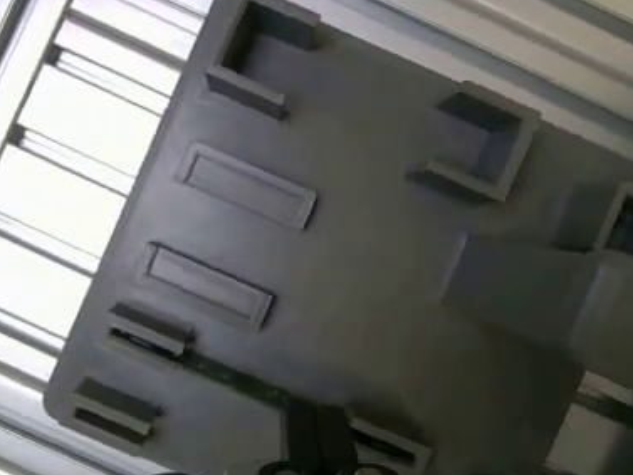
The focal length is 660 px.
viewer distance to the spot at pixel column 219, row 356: 28.9cm
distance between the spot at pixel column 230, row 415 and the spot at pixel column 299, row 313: 5.4cm
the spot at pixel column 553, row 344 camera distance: 17.3cm
